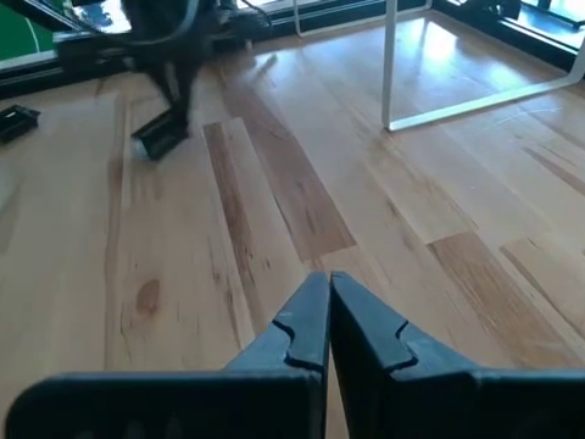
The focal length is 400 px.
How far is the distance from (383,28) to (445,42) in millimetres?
108

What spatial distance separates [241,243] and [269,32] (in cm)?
44.5

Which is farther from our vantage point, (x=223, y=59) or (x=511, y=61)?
(x=223, y=59)

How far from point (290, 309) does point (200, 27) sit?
0.303 m

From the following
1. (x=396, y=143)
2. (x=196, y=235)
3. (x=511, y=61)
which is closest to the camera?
(x=196, y=235)

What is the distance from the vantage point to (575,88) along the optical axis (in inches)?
16.39

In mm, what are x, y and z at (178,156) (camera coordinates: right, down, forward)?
(-117, -64, 405)

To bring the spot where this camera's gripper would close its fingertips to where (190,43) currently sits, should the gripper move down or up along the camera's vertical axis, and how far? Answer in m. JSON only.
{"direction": "up", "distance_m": 0.163}

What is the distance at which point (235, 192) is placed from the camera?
0.353 metres

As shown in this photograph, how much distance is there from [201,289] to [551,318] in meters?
0.221

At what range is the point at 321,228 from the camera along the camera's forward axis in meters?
0.307

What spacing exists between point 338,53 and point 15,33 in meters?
3.040

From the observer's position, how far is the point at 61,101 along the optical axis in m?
0.540

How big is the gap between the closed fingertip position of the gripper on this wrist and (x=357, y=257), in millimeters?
176

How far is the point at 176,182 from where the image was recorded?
14.72 inches

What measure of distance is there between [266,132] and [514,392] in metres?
0.404

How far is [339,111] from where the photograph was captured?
436 millimetres

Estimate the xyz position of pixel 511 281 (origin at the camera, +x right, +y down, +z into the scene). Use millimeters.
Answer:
(141, 40, 253)

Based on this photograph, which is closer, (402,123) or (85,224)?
(85,224)

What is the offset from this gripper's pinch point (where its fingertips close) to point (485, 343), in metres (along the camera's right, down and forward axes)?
(0.100, 0.052, 0.116)

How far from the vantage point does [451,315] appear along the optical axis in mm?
240

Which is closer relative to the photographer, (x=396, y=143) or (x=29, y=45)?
(x=396, y=143)

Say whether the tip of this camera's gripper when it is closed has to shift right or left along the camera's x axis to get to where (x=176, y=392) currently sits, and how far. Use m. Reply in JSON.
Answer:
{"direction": "left", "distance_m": 0.021}

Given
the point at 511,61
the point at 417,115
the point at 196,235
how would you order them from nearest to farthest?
the point at 196,235
the point at 417,115
the point at 511,61

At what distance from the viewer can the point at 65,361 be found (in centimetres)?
24.7

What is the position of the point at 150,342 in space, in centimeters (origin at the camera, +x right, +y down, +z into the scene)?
(-9.0, 7.8, 25.0)

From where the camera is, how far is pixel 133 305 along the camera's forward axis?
273 millimetres
